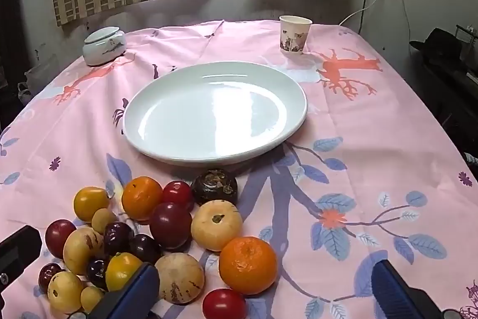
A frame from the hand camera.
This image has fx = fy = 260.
In the real world, how wide is the orange at (247, 261) in m? Roughly is fine.
Looks like 0.04m.
Work out how far the paper cup is from the camera's viewpoint. Measure in m. Roughly is fine.
It's roughly 0.46m from the lens.
Which sits in front relative to the camera, the orange at (247, 261) or the white bowl at (104, 44)?
Should be the orange.
Please report the distance between the lens and the plate. Measure in m. Roughly is fine.
The plate sits about 0.35m away.
